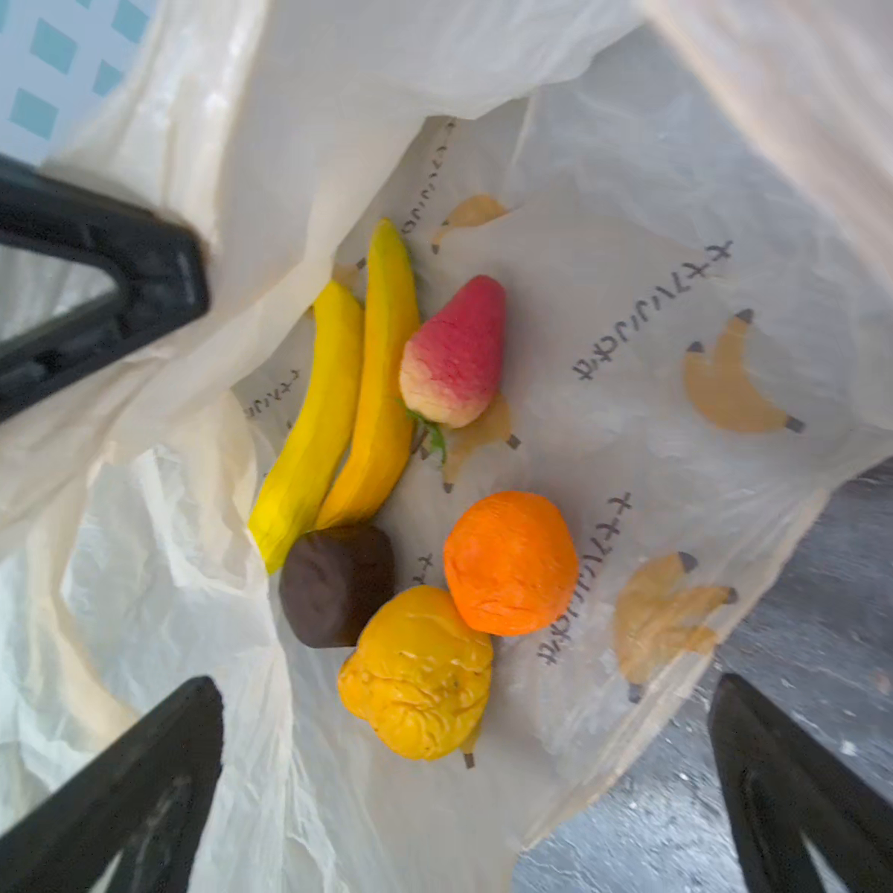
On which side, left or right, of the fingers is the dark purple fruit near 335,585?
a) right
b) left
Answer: b)
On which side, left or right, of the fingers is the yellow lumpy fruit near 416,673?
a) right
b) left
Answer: b)
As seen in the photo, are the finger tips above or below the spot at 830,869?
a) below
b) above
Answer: b)
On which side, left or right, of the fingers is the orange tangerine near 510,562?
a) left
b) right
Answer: b)
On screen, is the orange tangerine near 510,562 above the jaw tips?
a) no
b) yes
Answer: b)
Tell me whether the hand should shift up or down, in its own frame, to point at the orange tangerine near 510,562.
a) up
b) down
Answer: b)
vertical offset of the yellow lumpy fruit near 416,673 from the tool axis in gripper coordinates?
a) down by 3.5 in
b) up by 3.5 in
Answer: a)
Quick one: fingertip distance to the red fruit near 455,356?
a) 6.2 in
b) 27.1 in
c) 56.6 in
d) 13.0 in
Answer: a)
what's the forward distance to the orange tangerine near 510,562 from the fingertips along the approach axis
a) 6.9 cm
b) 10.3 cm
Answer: b)
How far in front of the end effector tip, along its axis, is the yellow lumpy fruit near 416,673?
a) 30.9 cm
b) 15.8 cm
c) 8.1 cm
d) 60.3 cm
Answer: c)
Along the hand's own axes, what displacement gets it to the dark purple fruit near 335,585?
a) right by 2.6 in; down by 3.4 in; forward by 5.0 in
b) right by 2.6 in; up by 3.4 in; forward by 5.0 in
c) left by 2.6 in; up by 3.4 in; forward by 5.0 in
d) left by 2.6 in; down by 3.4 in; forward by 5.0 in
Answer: d)
